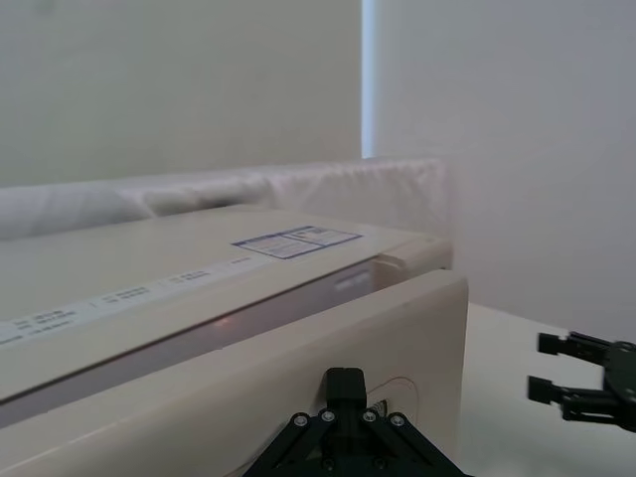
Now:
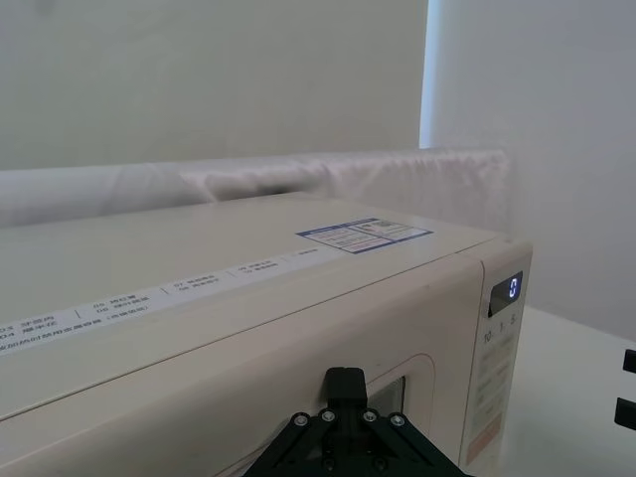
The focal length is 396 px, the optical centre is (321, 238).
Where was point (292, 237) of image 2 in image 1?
[228, 247]
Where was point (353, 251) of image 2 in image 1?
[283, 257]
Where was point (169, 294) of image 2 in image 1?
[97, 307]
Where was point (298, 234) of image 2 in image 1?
[234, 244]
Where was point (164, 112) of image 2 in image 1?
[99, 130]
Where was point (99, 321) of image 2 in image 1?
[20, 337]
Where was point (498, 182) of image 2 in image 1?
[436, 188]
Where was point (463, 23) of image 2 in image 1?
[396, 40]
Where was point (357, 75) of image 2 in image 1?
[296, 89]
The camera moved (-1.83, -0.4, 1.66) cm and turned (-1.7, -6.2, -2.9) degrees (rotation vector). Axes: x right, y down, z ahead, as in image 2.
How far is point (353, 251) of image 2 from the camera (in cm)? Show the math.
In image 1: (283, 257)
Lens distortion: small
With the camera's turn undone = (283, 257) rotated by (1.7, 6.2, 2.9) degrees = (325, 244)
Shift in x = 325 - 353 = -28 px
Pixels from centre = 325 - 321 = 4 px
Depth = (focal length * move right - pixels from centre * move ahead) / shift = (396 * (-1.83) - 4 * 1.66) / (-28) = (-724.68 - 6.64) / (-28) = -731.32 / (-28) = 26.1 cm
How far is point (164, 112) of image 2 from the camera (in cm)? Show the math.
In image 1: (99, 130)
Lens distortion: small
With the camera's turn undone = (99, 130) rotated by (1.7, 6.2, 2.9) degrees = (156, 114)
Shift in x = 156 - 164 = -8 px, too small to triangulate
Estimated depth: about 50.9 cm
